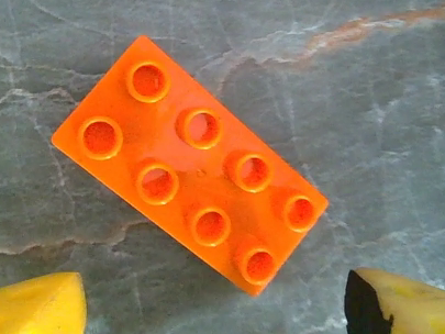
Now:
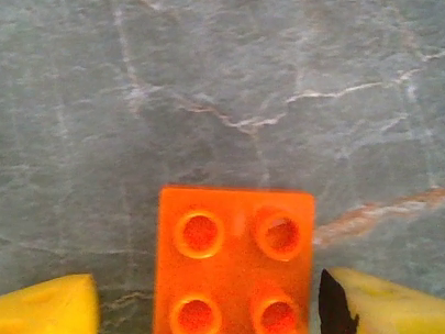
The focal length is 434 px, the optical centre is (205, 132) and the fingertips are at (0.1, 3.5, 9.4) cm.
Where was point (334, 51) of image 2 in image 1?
out of view
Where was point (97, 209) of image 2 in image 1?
out of view
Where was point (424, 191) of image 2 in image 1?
[405, 12]
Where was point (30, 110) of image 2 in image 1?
out of view
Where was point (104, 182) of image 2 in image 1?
out of view
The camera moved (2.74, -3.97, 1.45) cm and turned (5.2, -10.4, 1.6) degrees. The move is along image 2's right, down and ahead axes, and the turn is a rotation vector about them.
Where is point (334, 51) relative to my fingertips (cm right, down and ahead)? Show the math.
Same point in image 1: out of view, so can't triangulate
Estimated depth ≈ 9.9 cm
Right of the camera = (x - centre x) × depth / focal length = (334 - 205) × 9.9 / 434 = 2.9 cm
Down from the camera = (y - centre y) × depth / focal length = (51 - 132) × 9.9 / 434 = -1.8 cm
Offset = (right, down, depth) - fingertips = (2.9, -1.8, 9.9) - (0.1, 3.5, 9.4) = (2.8, -5.3, 0.5) cm
Would the fingertips close on that exact spot? no
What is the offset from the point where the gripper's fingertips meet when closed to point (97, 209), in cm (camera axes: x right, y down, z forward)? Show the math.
Same point in image 1: out of view, so can't triangulate
Estimated depth ≈ 9.5 cm
Right of the camera = (x - centre x) × depth / focal length = (97 - 205) × 9.5 / 434 = -2.4 cm
Down from the camera = (y - centre y) × depth / focal length = (209 - 132) × 9.5 / 434 = 1.7 cm
Offset = (right, down, depth) - fingertips = (-2.4, 1.7, 9.5) - (0.1, 3.5, 9.4) = (-2.5, -1.8, 0.1) cm
Would the fingertips close on that exact spot? maybe
